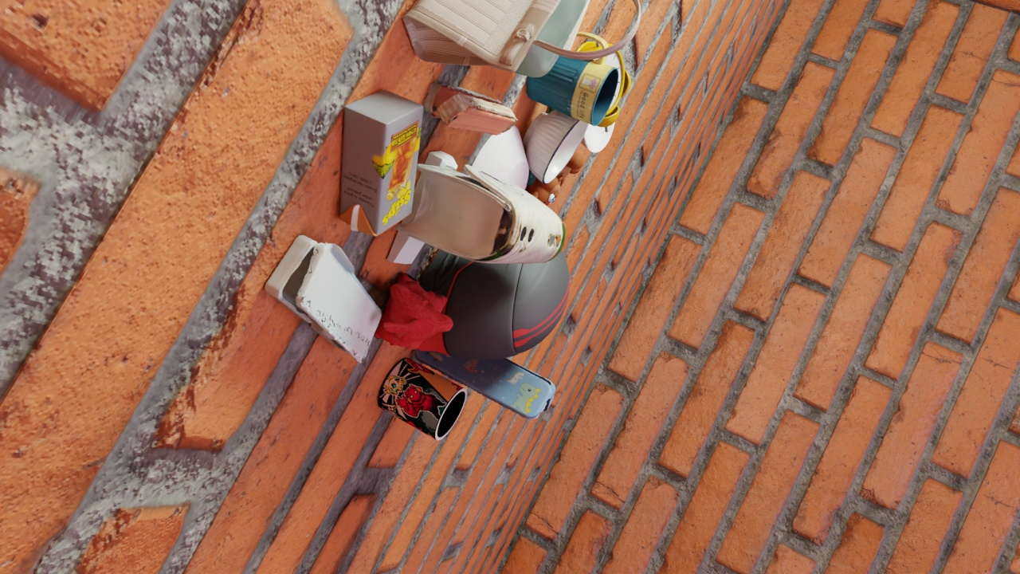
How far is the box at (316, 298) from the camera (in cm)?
76.6
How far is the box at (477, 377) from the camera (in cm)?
107.7
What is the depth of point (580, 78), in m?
0.977
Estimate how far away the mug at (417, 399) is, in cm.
106.1
